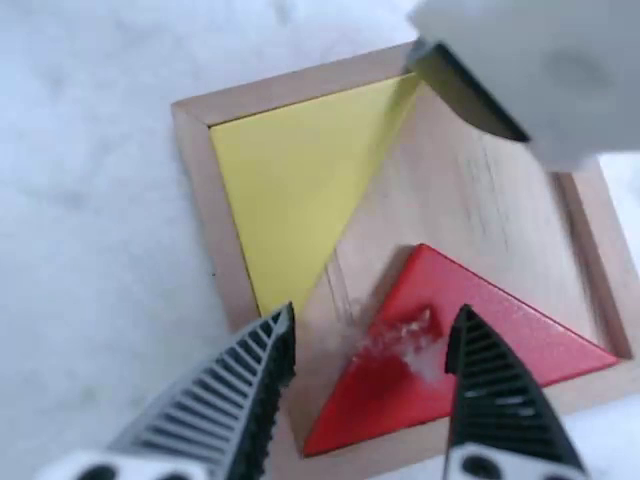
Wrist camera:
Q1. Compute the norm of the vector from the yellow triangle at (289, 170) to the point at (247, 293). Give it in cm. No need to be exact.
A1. 4 centimetres or so.

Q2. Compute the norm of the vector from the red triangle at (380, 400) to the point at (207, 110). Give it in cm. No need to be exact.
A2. 11 centimetres or so.

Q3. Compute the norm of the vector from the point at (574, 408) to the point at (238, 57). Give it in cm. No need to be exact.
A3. 15 centimetres or so.

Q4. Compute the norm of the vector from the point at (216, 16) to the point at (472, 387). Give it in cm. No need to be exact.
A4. 14 centimetres or so.

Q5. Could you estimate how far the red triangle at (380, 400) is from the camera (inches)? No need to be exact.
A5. The camera is 5 inches from the red triangle at (380, 400).

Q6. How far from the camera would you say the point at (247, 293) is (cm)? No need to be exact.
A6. The point at (247, 293) sits about 14 centimetres away.

